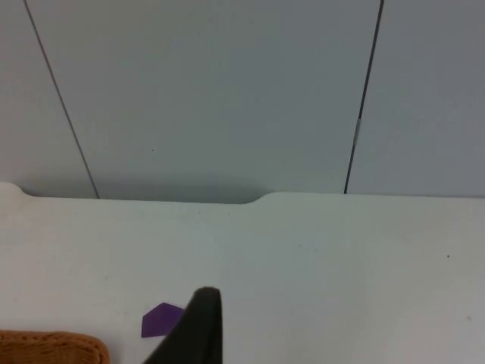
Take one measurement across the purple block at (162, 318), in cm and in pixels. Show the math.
Actual span ≈ 4.3 cm
Edges: (162, 302), (162, 335)
Span in pixels = 335 - 302 = 33 px
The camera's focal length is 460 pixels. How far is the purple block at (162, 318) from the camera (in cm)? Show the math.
Distance = focal length × actual span / span in pixels = 460 × 4.3 / 33 = 59.9 cm
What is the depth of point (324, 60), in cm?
56.3
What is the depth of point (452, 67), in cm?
55.6
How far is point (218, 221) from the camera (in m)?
0.698
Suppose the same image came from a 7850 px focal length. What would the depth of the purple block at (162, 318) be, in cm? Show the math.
Distance = focal length × actual span / span in pixels = 7850 × 4.3 / 33 = 1022.9 cm
